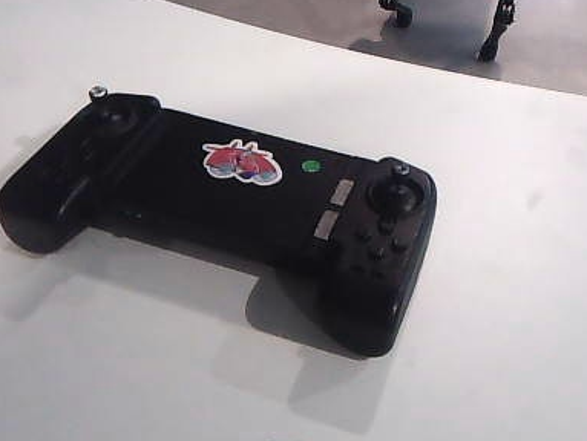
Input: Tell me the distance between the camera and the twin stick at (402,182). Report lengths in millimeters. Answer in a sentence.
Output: From the viewpoint of this photo, the twin stick at (402,182) is 360mm away.
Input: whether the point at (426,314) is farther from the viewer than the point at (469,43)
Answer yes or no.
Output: No
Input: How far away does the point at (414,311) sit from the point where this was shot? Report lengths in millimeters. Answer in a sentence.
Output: Measured from the camera, the point at (414,311) is 356mm away.
